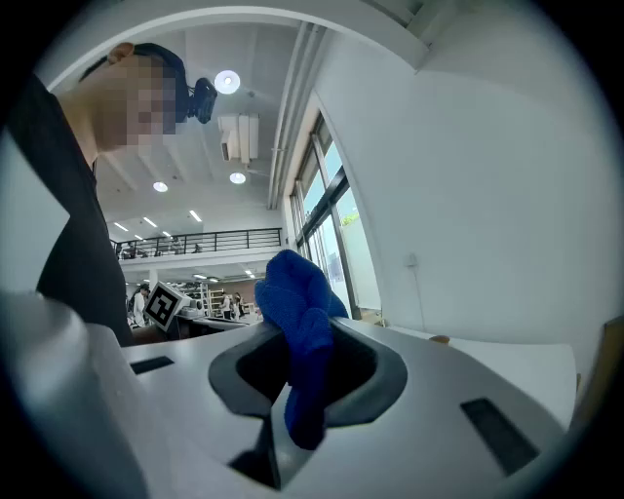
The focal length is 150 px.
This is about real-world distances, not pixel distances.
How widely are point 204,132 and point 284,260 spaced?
5.107 m

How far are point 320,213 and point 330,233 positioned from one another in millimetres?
475

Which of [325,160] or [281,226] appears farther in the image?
[281,226]

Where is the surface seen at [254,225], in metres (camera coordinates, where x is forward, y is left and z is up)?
(5.411, 2.125, 0.744)

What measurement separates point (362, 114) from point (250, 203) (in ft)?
17.128

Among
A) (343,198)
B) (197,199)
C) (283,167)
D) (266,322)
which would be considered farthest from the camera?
(197,199)

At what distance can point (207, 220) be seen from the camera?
4778 millimetres

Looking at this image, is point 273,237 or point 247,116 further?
point 273,237

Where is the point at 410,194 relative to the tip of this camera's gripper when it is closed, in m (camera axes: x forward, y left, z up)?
(0.764, -0.694, 0.401)

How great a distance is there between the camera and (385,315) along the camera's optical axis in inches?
44.24

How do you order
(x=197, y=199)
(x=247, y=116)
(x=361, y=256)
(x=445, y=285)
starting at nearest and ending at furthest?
(x=445, y=285) → (x=361, y=256) → (x=247, y=116) → (x=197, y=199)

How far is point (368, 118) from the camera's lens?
1.094 m

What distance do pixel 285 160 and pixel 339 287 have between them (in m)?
3.806

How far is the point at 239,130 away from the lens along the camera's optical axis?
2992mm

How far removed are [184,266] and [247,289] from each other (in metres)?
2.518

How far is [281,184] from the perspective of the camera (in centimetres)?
489.4

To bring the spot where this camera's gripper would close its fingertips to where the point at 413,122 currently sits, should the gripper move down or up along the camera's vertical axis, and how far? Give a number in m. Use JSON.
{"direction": "up", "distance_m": 0.893}

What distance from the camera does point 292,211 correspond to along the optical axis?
5.095 m

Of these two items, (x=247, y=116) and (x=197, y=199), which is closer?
(x=247, y=116)

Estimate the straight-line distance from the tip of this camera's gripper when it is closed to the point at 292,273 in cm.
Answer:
3.4

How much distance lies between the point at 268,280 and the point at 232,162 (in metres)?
5.499

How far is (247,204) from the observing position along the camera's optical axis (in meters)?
5.423

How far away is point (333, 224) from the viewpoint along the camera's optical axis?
242.4 centimetres

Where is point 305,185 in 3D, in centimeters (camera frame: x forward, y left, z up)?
(415.1, 14.7, 174.4)

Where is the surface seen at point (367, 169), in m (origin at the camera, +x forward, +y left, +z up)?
(1.243, -0.527, 0.711)

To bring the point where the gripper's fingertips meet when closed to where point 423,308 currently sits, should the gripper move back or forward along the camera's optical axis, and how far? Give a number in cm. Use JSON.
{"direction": "forward", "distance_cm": 70.4}

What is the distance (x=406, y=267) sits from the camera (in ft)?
3.153
